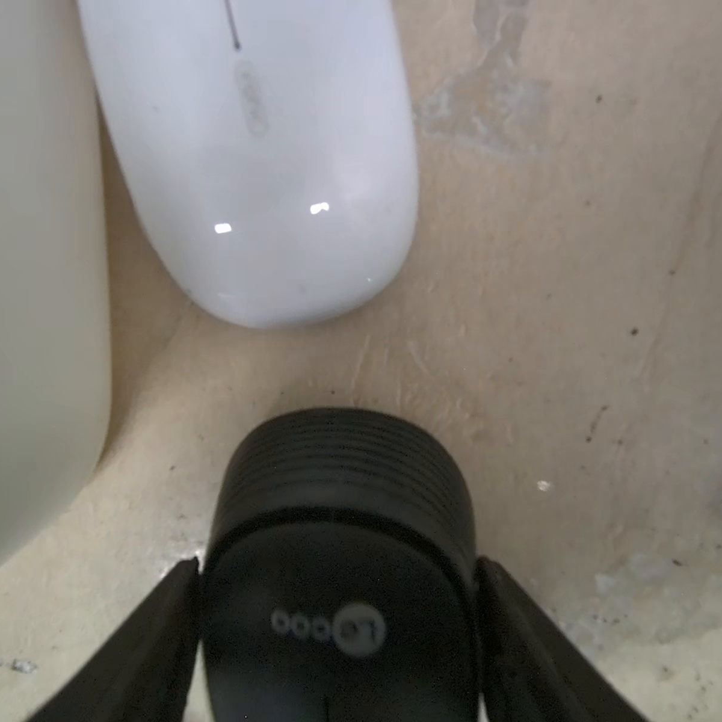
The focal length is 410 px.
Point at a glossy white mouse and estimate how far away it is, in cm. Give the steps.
Location: (266, 156)
Edge pixels: (121, 172), (413, 127)
Apparent span = √((413 − 121)² + (172 − 127)²) = 295 px
Real span ≈ 5.6 cm
Depth = focal length × real span ÷ apparent span = 410 × 5.6 ÷ 295 = 7.8 cm
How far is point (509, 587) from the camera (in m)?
0.08
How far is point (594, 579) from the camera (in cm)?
10.4
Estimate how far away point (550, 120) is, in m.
0.10
